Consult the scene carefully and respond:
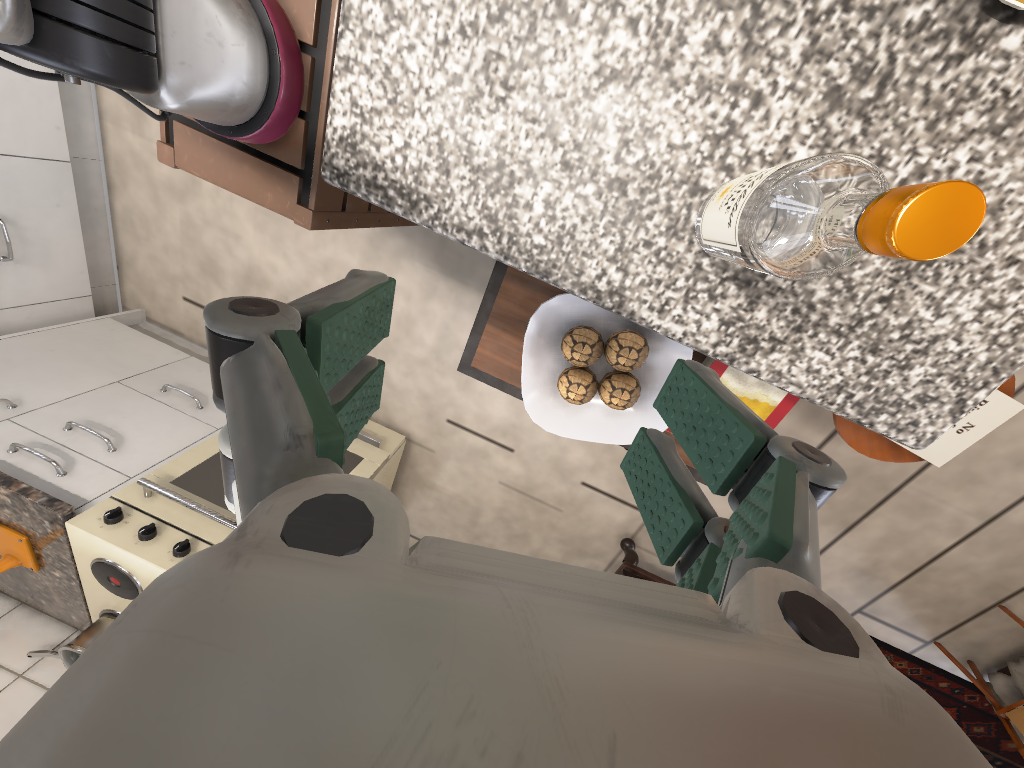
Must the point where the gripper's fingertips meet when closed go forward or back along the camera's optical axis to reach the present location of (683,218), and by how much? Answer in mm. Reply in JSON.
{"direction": "forward", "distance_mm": 287}

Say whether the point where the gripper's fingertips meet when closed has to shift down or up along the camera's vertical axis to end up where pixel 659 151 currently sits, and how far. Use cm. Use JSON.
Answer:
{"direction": "up", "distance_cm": 25.2}

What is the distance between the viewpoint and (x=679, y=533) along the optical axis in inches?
4.19

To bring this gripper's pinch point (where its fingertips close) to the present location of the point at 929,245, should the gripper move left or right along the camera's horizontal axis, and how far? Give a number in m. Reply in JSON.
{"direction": "right", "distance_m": 0.187}

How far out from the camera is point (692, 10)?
0.347m

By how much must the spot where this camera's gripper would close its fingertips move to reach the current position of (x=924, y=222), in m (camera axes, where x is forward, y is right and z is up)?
(0.036, 0.182, 0.075)

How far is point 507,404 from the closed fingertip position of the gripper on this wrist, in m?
1.470

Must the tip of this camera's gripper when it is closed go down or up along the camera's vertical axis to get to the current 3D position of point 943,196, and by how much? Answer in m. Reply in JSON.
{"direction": "up", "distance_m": 0.084}

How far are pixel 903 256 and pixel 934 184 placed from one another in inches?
1.17

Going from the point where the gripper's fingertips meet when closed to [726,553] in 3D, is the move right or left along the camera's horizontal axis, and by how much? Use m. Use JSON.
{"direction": "right", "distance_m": 0.039}

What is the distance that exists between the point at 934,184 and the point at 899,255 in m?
0.029

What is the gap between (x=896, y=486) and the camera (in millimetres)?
1397

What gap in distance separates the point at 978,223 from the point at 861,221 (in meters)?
0.040

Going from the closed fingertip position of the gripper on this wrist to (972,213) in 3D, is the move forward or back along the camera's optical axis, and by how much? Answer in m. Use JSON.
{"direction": "forward", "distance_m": 0.032}

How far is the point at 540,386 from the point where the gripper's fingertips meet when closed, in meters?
0.836

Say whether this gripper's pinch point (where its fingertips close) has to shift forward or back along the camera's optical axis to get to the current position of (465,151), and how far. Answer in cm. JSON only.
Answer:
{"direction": "forward", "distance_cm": 30.4}

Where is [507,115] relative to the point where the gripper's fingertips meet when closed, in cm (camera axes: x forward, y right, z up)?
(28.1, -0.8, 30.2)

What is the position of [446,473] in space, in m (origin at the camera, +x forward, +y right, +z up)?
(1.825, -0.325, -0.444)

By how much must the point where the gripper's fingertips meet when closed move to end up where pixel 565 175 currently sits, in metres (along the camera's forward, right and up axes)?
(0.293, 0.058, 0.242)

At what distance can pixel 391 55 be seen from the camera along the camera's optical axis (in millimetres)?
410
